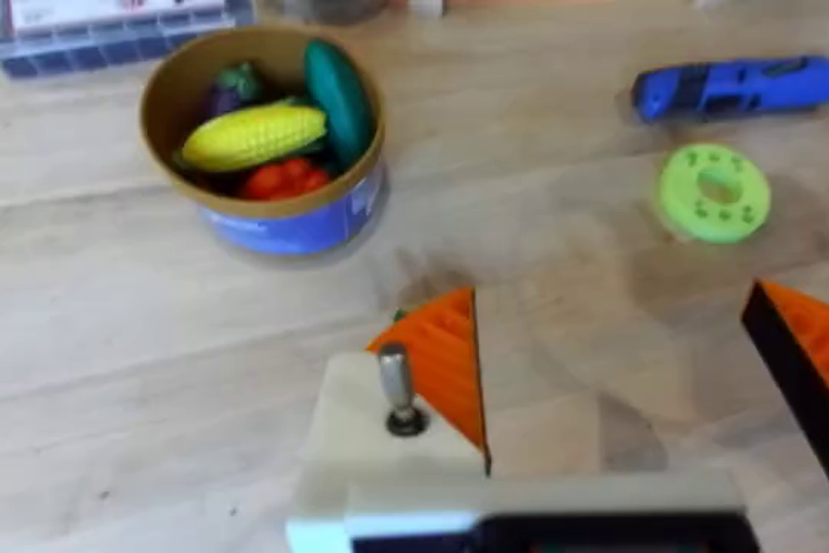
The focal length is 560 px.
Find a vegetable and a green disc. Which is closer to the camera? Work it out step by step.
Vegetable: at (254, 135), depth ≈ 34.3 cm
Green disc: at (711, 197), depth ≈ 45.9 cm
Depths: 34.3 < 45.9
Closer to the camera: vegetable
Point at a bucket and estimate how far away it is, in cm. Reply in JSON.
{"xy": [309, 223], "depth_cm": 34.6}
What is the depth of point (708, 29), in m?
0.589
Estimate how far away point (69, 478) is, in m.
0.324
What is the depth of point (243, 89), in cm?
37.1
